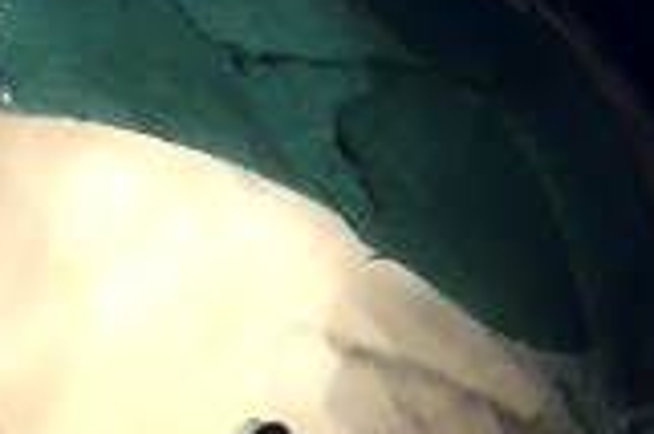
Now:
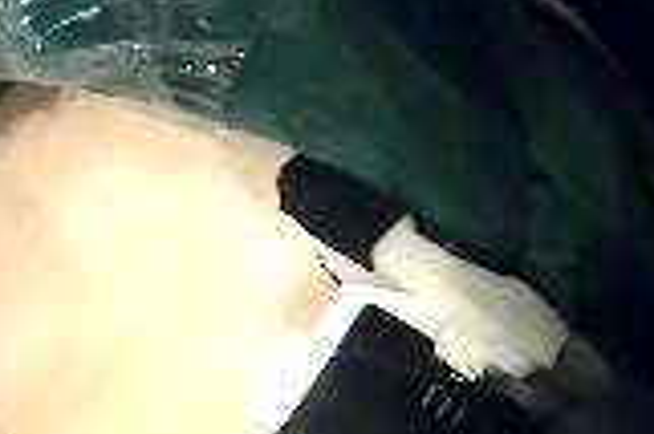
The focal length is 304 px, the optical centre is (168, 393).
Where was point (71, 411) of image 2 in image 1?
[42, 388]
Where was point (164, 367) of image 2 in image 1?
[115, 324]
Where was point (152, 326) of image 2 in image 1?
[98, 282]
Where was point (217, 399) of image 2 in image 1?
[167, 352]
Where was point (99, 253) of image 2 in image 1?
[46, 217]
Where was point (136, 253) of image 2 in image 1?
[76, 210]
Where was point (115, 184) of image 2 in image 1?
[54, 147]
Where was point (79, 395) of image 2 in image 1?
[46, 369]
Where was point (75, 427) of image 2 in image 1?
[48, 405]
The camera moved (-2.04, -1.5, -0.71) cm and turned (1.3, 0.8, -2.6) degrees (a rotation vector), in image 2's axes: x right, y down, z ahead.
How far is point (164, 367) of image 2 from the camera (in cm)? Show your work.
Same point in image 1: (115, 324)
Lens distortion: small
Corrected for the turn = (115, 324) rotated by (-1.3, -0.8, 2.6) degrees = (114, 329)
Shift in x = 114 - 164 = -50 px
Pixels from centre = 114 - 168 = -54 px
Depth = (focal length × move right - pixels from centre × move ahead) / shift = (304 × (-2.04) - (-54) × (-0.71)) / (-50) = (-620.16 - 38.34) / (-50) = -658.5 / (-50) = 13.2 cm
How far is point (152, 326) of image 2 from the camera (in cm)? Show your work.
Same point in image 1: (98, 282)
Lens distortion: small
Corrected for the turn = (98, 282) rotated by (-1.3, -0.8, 2.6) degrees = (99, 286)
Shift in x = 99 - 152 = -53 px
Pixels from centre = 99 - 168 = -69 px
Depth = (focal length × move right - pixels from centre × move ahead) / shift = (304 × (-2.04) - (-69) × (-0.71)) / (-53) = (-620.16 - 48.99) / (-53) = -669.15 / (-53) = 12.6 cm
